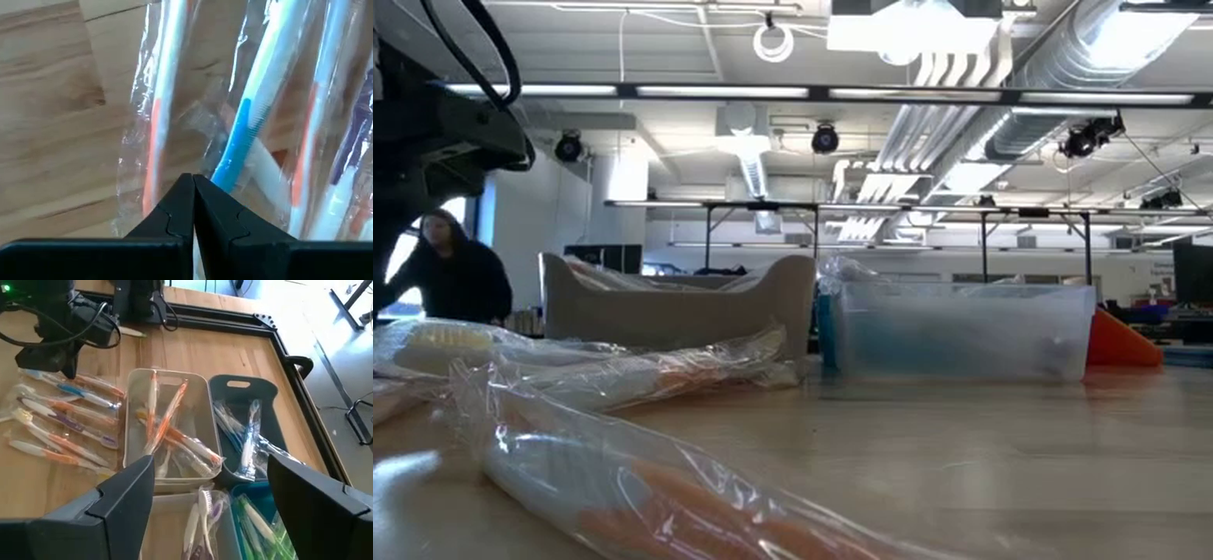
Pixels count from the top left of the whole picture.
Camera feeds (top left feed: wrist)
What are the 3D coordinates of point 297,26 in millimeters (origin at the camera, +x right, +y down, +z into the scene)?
(47, -49, 111)

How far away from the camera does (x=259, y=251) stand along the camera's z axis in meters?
0.04

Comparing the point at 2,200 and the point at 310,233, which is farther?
the point at 310,233

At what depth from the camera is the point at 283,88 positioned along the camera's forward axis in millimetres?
123

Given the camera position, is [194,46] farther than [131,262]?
Yes

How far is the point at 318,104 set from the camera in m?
0.13

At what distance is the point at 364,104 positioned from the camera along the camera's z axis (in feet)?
0.43

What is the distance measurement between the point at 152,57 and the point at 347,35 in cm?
9.2

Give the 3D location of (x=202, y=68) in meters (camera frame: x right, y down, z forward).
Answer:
(0.007, -0.033, 0.116)

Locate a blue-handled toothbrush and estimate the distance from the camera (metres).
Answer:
(237, 144), 0.115 metres

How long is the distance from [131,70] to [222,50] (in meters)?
0.04

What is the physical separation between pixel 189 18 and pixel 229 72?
30 millimetres

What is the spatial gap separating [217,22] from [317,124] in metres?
0.07

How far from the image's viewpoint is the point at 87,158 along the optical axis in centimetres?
11.3

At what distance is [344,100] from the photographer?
5.17 inches

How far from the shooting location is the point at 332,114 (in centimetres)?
13.1

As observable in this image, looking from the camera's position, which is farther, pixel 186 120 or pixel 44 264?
pixel 186 120

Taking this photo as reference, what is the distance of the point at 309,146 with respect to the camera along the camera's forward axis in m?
0.13
